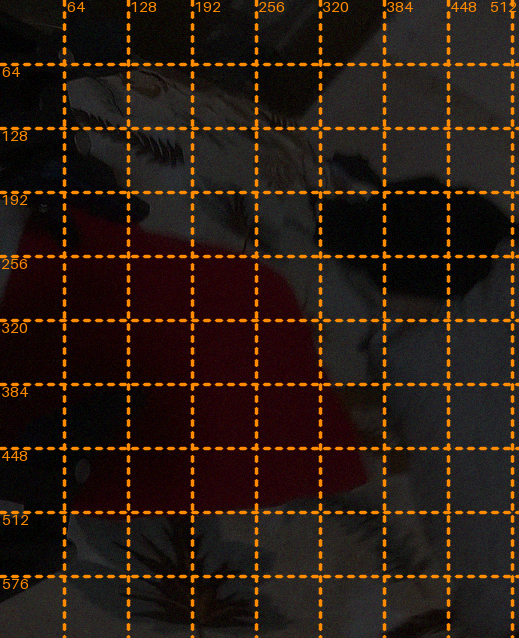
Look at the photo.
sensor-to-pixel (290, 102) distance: 113.0 cm
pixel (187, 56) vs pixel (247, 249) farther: Pixel (187, 56)
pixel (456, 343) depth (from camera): 33.6 cm
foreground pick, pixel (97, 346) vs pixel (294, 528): Pixel (97, 346)
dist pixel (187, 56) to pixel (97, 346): 131.2 cm
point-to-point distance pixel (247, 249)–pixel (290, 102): 116.4 cm
